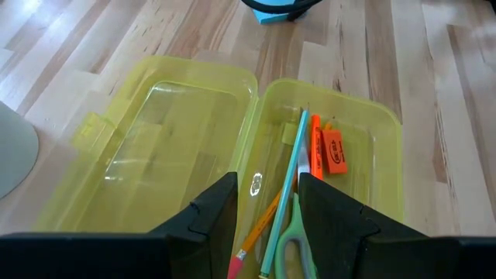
> Would a 100 millimetres forward shift leave the gripper's fingertips beyond the slim teal pen at pixel (302, 128)?
No
> The gripper should back off from the slim teal pen at pixel (302, 128); which way should it move sideways?
Left
> From what you can see on screen, is the scissors at pixel (293, 235) up or down from the slim teal pen at pixel (302, 128)?
Down
